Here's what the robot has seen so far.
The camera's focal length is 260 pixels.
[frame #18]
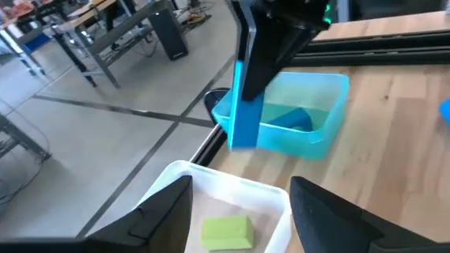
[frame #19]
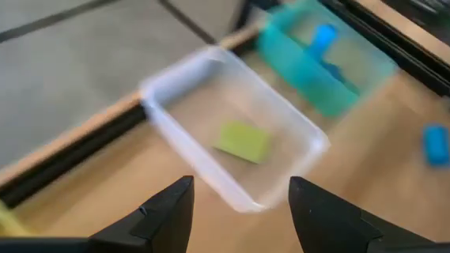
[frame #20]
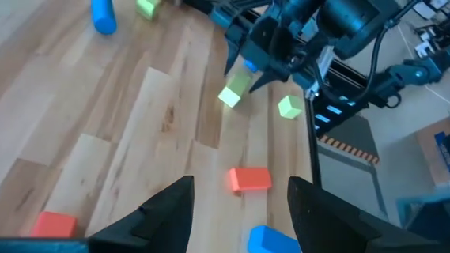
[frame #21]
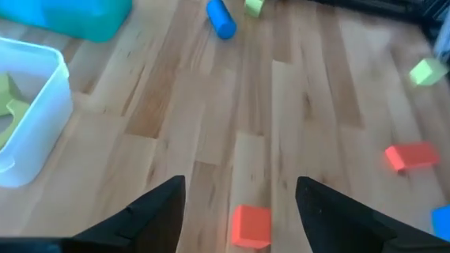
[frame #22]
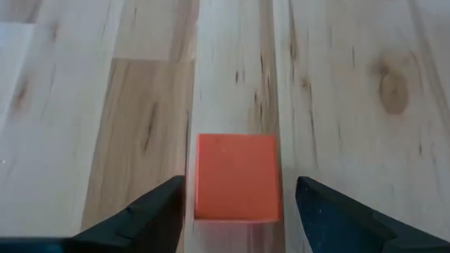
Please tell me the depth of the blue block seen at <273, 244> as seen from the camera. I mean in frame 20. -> 32cm
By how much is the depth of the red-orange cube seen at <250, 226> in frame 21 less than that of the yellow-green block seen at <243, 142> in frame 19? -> 9cm
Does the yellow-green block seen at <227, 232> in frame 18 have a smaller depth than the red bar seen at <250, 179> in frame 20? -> yes
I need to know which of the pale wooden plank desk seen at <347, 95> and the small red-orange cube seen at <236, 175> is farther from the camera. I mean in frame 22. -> the pale wooden plank desk
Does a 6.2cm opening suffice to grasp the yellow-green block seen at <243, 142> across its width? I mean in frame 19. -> yes
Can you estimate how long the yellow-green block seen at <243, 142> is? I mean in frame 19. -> 6cm
